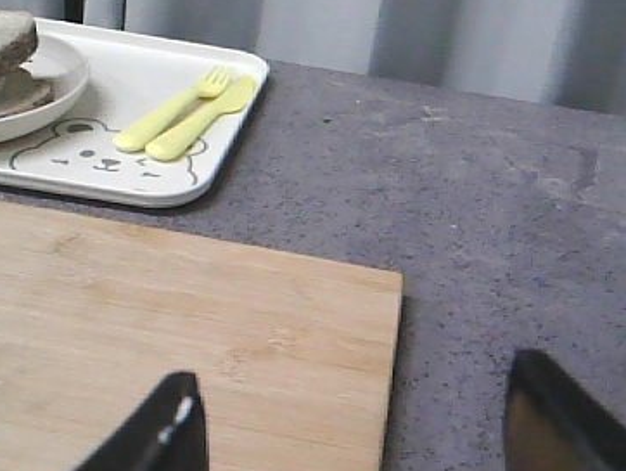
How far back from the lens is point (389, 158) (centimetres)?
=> 61.2 cm
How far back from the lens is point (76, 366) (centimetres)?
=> 36.6 cm
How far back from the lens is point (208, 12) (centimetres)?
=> 78.4 cm
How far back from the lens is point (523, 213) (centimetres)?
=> 56.1 cm
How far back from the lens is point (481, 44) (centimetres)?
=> 75.2 cm
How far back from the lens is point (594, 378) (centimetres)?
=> 42.0 cm
